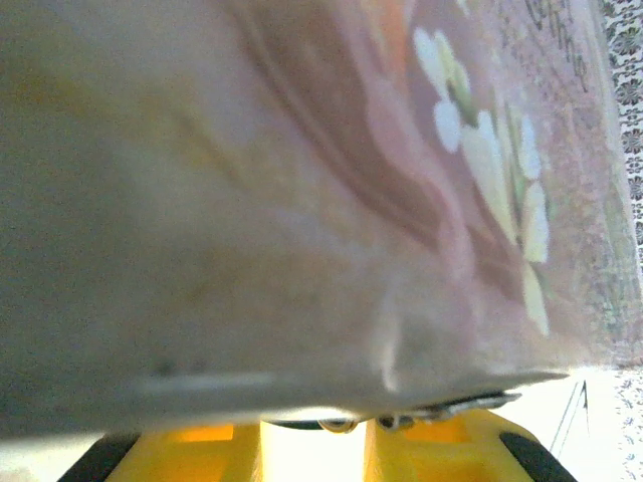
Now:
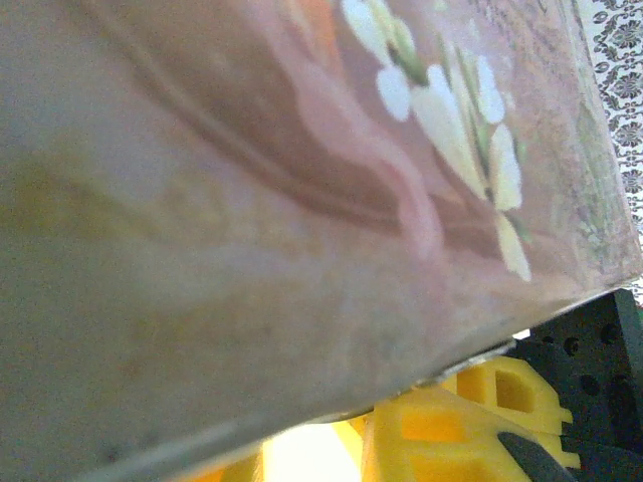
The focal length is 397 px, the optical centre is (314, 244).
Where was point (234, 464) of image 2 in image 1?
moved
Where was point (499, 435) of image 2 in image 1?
on the gripper
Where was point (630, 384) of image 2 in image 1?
out of view
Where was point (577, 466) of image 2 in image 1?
out of view
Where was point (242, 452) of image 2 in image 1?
moved
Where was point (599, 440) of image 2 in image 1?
out of view
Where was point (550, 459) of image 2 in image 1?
on the gripper
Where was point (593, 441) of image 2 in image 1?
out of view
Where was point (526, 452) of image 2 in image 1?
on the gripper
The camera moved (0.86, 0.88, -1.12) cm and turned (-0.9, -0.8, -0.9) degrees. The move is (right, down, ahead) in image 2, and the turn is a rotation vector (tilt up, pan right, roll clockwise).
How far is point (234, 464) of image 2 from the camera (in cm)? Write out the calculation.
Same point in image 1: it moved, so can't triangulate
Depth by eye: about 5.5 cm
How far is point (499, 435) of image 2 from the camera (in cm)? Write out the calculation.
Same point in image 1: it moves with the camera, so can't triangulate
Depth by eye: about 6.2 cm
